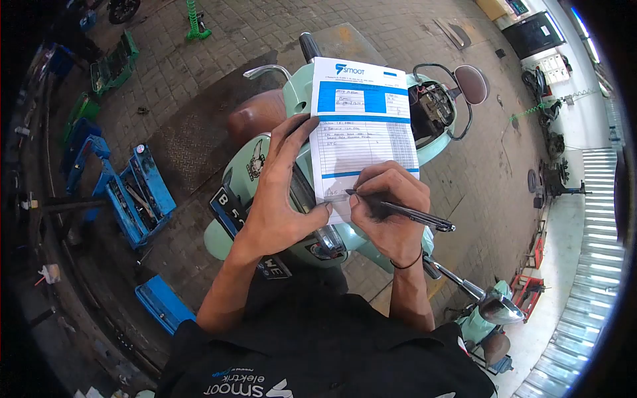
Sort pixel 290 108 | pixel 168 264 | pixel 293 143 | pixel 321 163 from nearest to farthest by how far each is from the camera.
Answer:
1. pixel 293 143
2. pixel 321 163
3. pixel 290 108
4. pixel 168 264

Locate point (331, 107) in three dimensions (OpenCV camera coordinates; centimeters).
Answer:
(1.7, -11.3, 24.1)

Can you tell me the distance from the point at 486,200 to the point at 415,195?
254.9 cm

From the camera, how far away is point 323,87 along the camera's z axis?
221 millimetres

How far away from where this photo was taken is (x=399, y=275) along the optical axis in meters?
0.266

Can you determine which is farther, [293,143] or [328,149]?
[328,149]

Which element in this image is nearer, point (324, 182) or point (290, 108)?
point (324, 182)

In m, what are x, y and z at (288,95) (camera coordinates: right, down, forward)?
(-0.051, -0.180, 0.328)

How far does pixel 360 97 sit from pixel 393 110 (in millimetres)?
52

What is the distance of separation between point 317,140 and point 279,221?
10.9 centimetres

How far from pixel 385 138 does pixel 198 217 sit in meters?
1.353

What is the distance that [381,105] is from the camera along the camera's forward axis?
0.252 metres

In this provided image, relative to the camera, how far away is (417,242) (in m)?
0.226

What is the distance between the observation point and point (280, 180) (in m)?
0.210

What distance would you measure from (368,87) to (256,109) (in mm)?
871

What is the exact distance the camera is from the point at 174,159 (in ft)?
3.839

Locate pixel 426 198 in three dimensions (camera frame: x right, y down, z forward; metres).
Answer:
(0.116, 0.001, 0.197)

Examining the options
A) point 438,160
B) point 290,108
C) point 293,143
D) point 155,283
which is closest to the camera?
point 293,143

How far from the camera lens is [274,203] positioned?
210 mm

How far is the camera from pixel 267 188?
0.693ft

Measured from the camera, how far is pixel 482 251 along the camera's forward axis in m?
1.869

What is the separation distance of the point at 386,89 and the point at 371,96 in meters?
0.028
